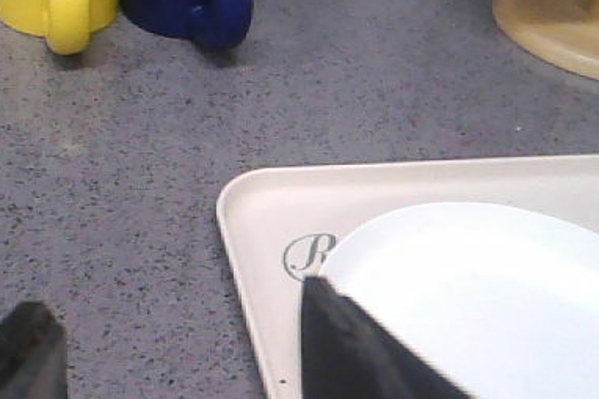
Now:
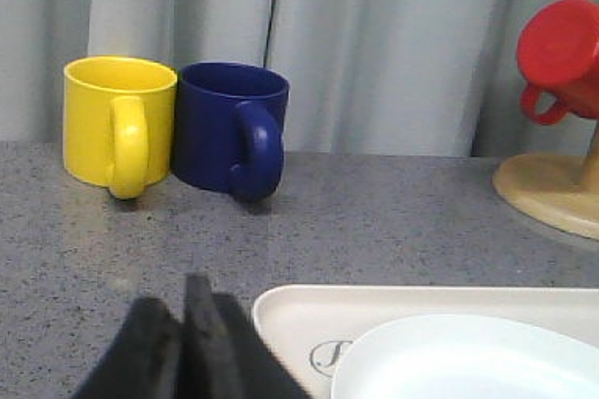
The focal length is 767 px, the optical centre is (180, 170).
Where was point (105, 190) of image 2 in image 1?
[42, 42]
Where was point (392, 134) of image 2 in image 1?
out of view
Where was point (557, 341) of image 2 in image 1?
[564, 230]
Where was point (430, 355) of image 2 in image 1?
[419, 250]
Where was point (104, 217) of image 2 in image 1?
[42, 79]
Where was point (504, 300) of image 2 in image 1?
[502, 171]
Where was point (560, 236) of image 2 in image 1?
[565, 78]
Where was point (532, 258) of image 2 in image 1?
[533, 109]
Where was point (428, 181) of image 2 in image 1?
[419, 10]
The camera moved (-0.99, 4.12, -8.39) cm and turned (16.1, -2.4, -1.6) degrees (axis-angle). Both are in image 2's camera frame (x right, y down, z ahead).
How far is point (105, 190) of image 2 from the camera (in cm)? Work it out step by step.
Match in image 1: (42, 42)
Lens distortion: small
Without the rotation = (42, 42) rotated by (-16.1, 2.4, 1.6) degrees = (77, 256)
Parallax in y = 256 - 190 = 66 px
Pixels from centre = 256 - 170 = 86 px
Depth = (focal length * move down - pixels from centre * move ahead) / parallax = (767 * 4.12 - 86 * (-8.39)) / 66 = (3160.04 - (-721.54)) / 66 = 3881.58 / 66 = 58.8 cm
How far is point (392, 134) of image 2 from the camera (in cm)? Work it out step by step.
Match in image 1: out of view, so can't triangulate
Estimated depth: about 70.2 cm
